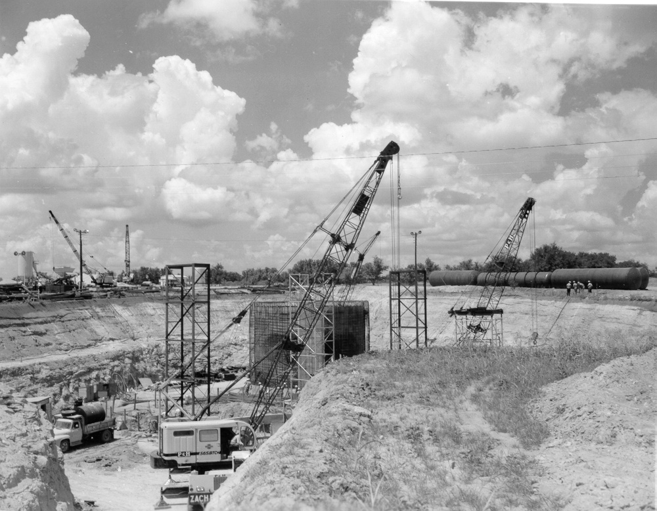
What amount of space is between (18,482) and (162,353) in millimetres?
37756

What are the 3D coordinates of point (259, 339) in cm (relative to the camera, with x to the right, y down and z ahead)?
(-556, 684, 4400)

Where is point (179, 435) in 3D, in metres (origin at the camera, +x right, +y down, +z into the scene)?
(-5.62, 6.76, 20.44)

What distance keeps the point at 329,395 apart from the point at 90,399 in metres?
25.7

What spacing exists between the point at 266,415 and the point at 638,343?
1872 cm

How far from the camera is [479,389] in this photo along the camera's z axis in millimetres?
15094

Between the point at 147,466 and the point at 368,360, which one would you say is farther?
the point at 147,466

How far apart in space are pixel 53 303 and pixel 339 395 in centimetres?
4170

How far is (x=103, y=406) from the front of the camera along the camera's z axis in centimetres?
3209

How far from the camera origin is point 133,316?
55844 mm

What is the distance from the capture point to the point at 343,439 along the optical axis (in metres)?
12.0

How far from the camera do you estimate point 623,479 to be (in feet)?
31.4

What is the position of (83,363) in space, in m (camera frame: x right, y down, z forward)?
(-18.42, 8.13, 40.88)

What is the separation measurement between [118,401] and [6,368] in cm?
741

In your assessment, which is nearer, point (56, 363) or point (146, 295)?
point (56, 363)

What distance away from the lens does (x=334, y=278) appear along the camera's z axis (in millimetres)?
35062

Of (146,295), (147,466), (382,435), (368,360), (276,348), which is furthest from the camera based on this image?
(146,295)

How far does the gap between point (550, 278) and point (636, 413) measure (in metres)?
49.7

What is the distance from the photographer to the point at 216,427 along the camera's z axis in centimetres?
2056

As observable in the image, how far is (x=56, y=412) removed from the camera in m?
34.1

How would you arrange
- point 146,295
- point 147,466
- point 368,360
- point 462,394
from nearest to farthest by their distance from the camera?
point 462,394
point 368,360
point 147,466
point 146,295

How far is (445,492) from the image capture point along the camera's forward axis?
9703 millimetres
